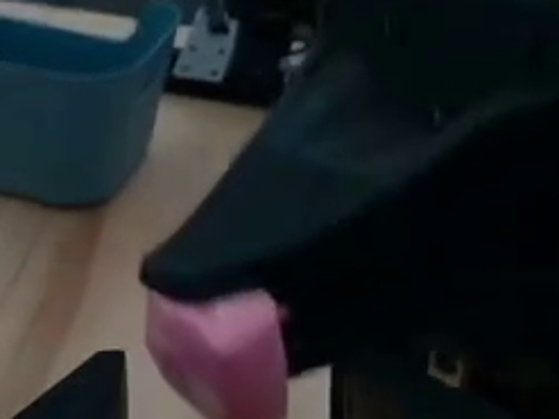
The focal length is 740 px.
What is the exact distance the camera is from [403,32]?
0.458ft

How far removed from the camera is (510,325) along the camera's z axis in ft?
0.464

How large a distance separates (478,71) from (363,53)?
0.023 meters

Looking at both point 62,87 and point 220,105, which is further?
point 220,105

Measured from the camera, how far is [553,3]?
12.4 centimetres

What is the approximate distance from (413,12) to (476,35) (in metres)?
0.013

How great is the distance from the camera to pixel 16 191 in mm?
545

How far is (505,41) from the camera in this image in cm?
12.8

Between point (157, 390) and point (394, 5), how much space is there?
0.330 metres

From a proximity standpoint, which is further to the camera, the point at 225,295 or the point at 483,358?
the point at 483,358

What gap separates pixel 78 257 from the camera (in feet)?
1.669

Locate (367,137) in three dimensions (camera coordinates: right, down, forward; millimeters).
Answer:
(15, -12, 131)

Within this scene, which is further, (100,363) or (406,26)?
(406,26)

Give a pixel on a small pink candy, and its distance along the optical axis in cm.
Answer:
[218, 363], 9.6 cm

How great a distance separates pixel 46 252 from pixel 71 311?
0.215 ft

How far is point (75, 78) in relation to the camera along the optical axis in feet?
1.574

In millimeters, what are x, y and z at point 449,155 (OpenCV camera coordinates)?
(25, -8, 119)

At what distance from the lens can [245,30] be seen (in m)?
0.735
